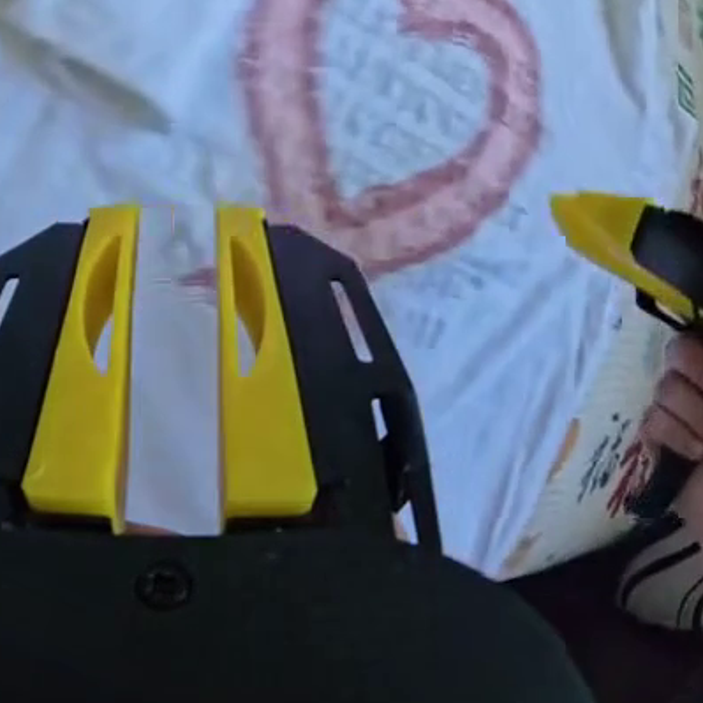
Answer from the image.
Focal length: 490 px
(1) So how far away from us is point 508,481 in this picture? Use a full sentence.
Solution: The range from the camera to point 508,481 is 51.4 cm.
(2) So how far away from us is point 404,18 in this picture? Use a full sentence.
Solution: The range from the camera to point 404,18 is 29.2 cm.
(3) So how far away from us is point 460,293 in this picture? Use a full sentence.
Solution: The range from the camera to point 460,293 is 39.0 cm.
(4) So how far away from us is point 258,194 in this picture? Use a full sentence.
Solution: The range from the camera to point 258,194 is 27.8 cm.
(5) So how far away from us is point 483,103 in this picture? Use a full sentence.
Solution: The range from the camera to point 483,103 is 35.1 cm.
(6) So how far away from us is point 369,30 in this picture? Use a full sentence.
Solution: The range from the camera to point 369,30 is 28.1 cm.
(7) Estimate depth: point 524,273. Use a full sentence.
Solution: Measured from the camera, point 524,273 is 42.6 cm away.
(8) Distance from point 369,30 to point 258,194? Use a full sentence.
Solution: The vector from point 258,194 to point 369,30 has a length of 13.5 cm.
